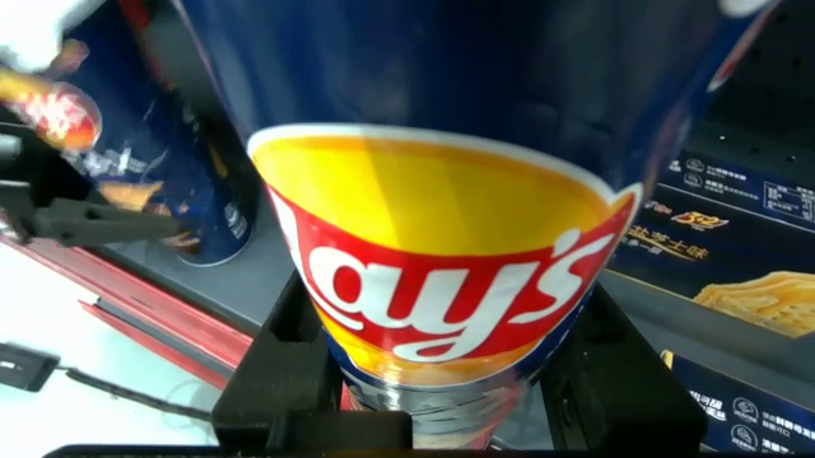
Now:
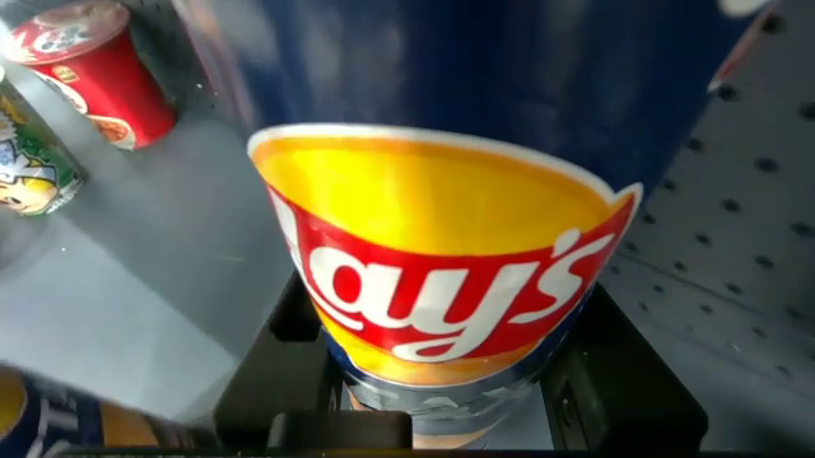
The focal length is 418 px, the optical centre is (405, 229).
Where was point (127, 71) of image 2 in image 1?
out of view
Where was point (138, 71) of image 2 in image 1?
out of view
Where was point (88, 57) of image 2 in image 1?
out of view
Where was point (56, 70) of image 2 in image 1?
out of view
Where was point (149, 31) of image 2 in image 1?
out of view
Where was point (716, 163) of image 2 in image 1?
out of view
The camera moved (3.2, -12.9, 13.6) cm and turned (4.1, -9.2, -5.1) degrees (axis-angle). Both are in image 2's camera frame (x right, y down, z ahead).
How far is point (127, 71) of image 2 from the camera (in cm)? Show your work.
Match in image 1: out of view, so can't triangulate
Estimated depth ~ 35.4 cm
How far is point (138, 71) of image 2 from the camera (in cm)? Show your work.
Match in image 1: out of view, so can't triangulate
Estimated depth ~ 36.3 cm
